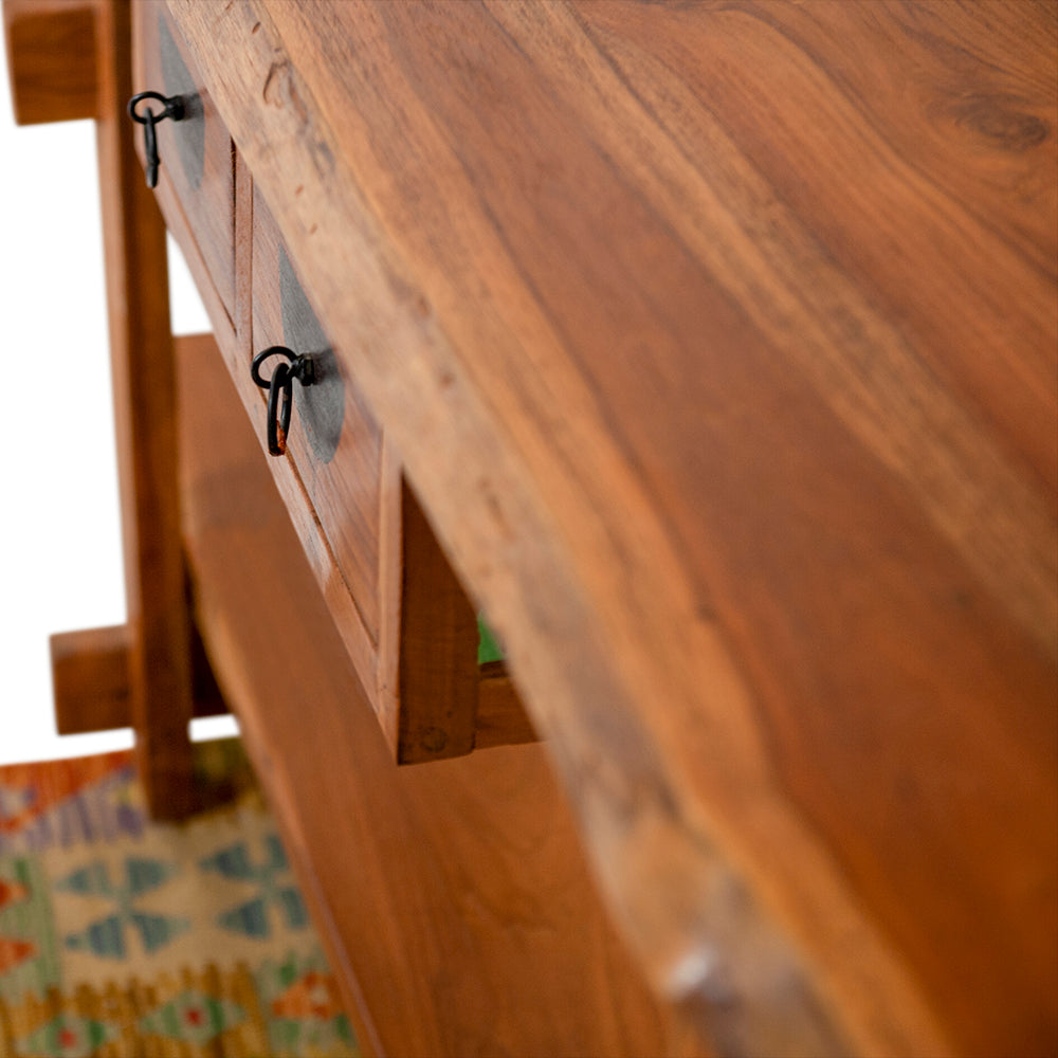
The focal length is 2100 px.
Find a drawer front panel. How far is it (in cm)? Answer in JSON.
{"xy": [322, 421], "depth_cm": 94.8}
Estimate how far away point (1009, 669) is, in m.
0.678
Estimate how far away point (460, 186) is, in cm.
80.3
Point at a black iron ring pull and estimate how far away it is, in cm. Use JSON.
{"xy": [280, 388], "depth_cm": 99.9}
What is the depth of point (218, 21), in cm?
92.7
